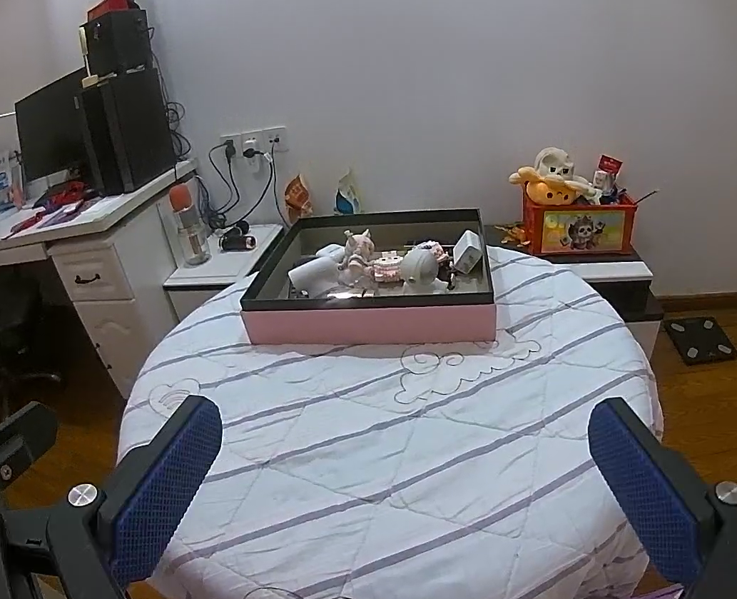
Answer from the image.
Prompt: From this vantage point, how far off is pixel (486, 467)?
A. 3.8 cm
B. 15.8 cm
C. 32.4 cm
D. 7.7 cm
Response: C

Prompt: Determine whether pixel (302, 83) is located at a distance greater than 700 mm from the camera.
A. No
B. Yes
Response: B

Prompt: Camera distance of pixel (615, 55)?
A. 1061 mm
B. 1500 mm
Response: A

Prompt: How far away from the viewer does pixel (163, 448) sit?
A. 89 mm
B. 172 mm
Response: A

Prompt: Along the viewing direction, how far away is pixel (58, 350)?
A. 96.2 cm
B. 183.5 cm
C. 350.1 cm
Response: B

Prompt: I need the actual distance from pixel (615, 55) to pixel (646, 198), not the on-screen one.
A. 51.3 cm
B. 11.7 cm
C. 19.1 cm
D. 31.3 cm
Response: A

